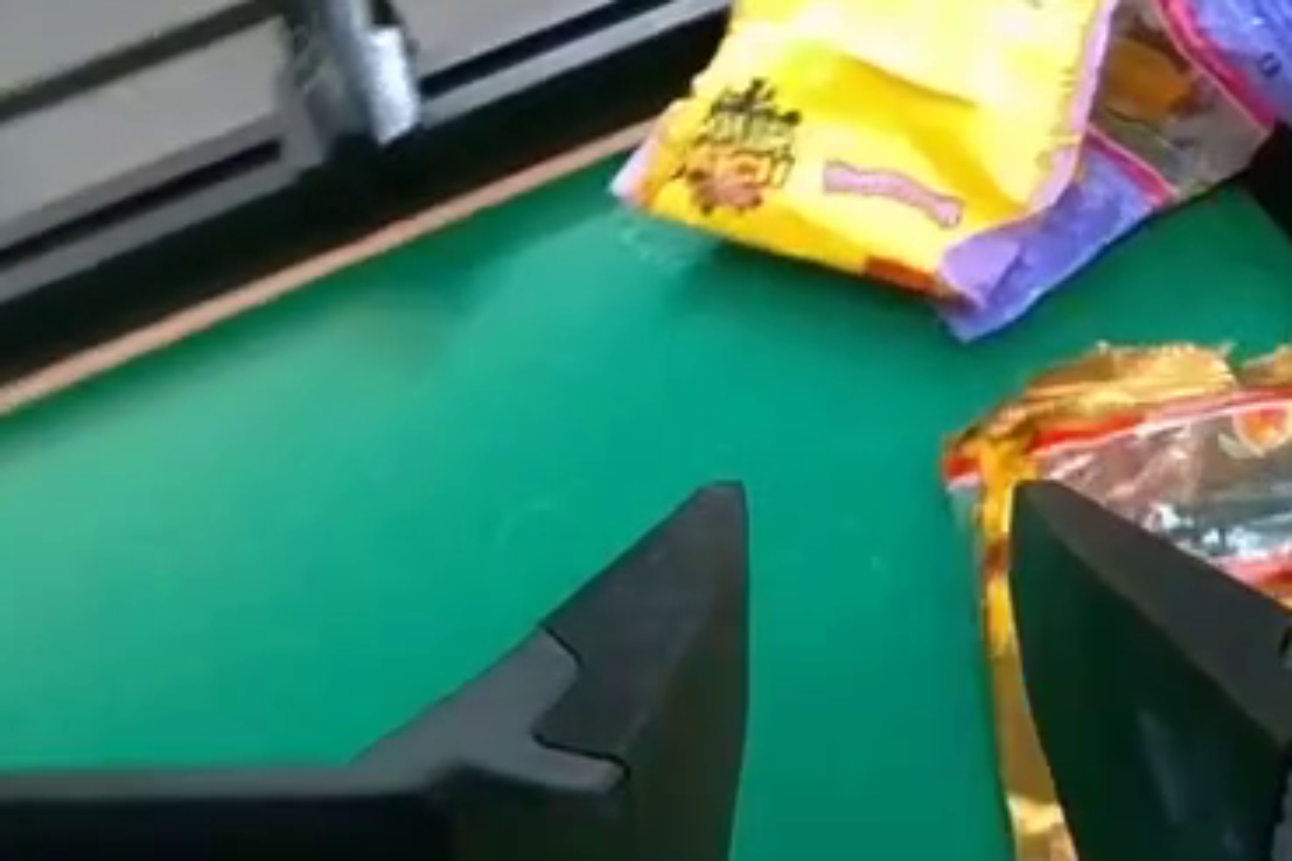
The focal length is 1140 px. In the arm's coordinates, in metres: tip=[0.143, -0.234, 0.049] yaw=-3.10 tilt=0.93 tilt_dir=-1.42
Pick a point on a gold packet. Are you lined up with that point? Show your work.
Gold packet: at (1227, 449)
Going straight down, the gripper lands at: (933, 699)
Error right in the picture ≈ 0.044 m
Error up in the picture ≈ 0.031 m
Picture right, in the arm's axes = (cos(yaw), sin(yaw)) = (cos(-3.10), sin(-3.10)) = (-0.999, -0.042)
Picture up, in the arm's axes = (-sin(yaw), cos(yaw)) = (0.042, -0.999)
Move = error right × picture right + error up × picture up = 0.044 × (-0.999, -0.042) + 0.031 × (0.042, -0.999) = (-0.043, -0.033) m
New position = tip + move = (0.143, -0.234) + (-0.043, -0.033) = (0.100, -0.267) m
Length of the move = √((-0.043)² + (-0.033)²) = 0.054 m
Lined up (within 0.02 m)? 0.054 ≥ 0.02, so no
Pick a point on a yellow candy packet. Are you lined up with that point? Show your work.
Yellow candy packet: at (866, 141)
Going straight down, the gripper lands at: (933, 699)
Error right in the picture ≈ -0.004 m
Error up in the picture ≈ 0.087 m
Picture right, in the arm's axes = (cos(yaw), sin(yaw)) = (cos(-3.10), sin(-3.10)) = (-0.999, -0.042)
Picture up, in the arm's axes = (-sin(yaw), cos(yaw)) = (0.042, -0.999)
Move = error right × picture right + error up × picture up = -0.004 × (-0.999, -0.042) + 0.087 × (0.042, -0.999) = (0.008, -0.087) m
New position = tip + move = (0.143, -0.234) + (0.008, -0.087) = (0.151, -0.321) m
Length of the move = √(0.008² + (-0.087)²) = 0.087 m
Lined up (within 0.02 m)? 0.087 ≥ 0.02, so no
